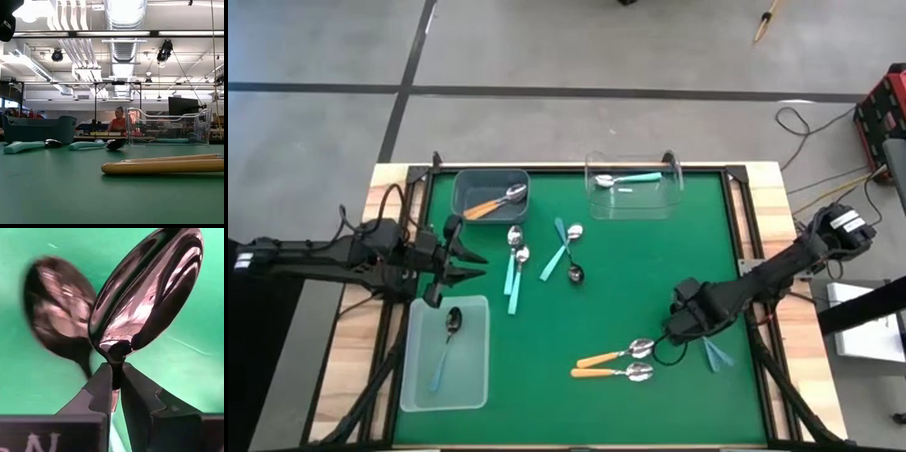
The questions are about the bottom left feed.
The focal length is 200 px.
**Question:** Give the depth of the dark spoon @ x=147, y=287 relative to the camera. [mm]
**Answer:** 87 mm or so.

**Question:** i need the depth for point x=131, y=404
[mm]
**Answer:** Around 83 mm.

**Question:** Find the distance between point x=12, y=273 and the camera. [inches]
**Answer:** The camera is 4.3 in from point x=12, y=273.

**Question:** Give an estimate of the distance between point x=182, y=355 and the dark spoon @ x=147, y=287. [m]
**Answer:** ~0.077 m

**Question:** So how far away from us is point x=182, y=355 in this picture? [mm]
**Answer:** About 147 mm.

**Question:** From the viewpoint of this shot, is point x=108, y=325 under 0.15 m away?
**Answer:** Yep.

